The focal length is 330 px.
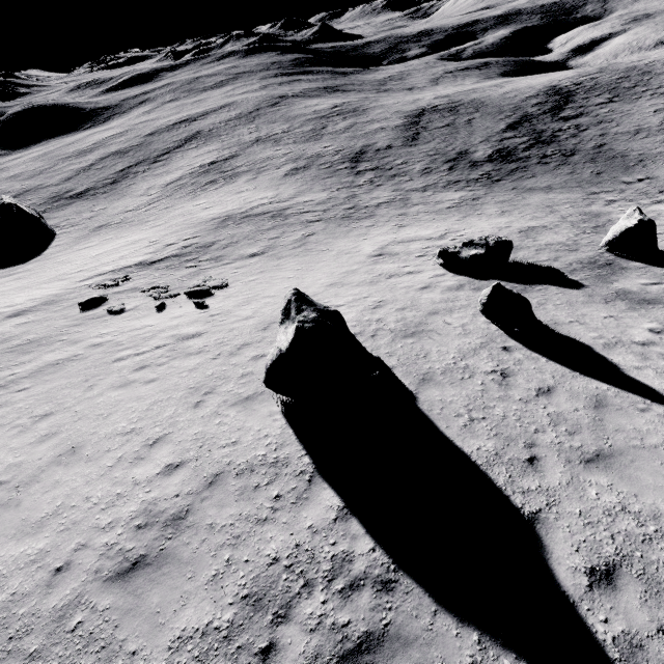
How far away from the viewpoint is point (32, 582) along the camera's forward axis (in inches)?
230

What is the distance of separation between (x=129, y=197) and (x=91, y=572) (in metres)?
54.0

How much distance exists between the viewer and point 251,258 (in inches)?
832

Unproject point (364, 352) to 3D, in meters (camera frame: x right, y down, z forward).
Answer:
(0.93, 0.57, 9.40)

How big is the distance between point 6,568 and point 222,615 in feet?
14.2

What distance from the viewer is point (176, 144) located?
63156 millimetres

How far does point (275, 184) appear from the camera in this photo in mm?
36656

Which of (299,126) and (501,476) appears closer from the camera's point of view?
(501,476)

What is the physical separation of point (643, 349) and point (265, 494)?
1149 cm

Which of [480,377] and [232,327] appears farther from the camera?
[232,327]

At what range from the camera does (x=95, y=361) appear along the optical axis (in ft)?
38.7

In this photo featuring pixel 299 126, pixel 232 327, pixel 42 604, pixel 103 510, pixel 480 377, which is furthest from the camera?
pixel 299 126

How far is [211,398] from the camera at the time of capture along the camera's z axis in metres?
9.33

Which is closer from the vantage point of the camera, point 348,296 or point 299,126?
point 348,296

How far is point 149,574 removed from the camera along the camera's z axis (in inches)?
228

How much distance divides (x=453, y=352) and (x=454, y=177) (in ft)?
93.9

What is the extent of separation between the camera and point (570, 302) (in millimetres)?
12883

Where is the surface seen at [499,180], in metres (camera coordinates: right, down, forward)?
(15.76, -14.29, 31.22)

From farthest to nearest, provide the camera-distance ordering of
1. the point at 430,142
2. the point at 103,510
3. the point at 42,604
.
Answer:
the point at 430,142 → the point at 103,510 → the point at 42,604

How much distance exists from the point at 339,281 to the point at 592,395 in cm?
1088

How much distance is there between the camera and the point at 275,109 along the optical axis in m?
67.7

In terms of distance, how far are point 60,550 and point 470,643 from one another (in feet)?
23.8

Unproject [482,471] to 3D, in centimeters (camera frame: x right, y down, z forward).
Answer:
(310, 286, 681)
